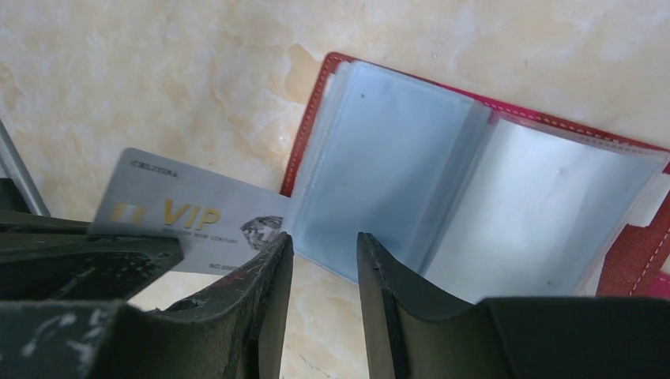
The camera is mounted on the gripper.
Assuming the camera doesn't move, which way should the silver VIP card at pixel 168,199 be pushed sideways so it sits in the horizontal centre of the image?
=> right
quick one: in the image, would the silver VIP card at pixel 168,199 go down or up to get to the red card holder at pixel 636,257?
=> down
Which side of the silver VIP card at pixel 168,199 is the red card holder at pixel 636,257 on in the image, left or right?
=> right
